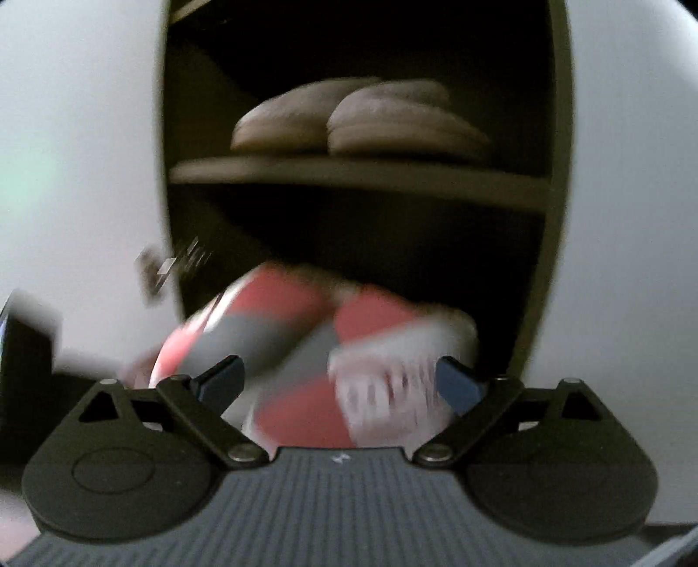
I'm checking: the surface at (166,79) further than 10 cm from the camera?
Yes.
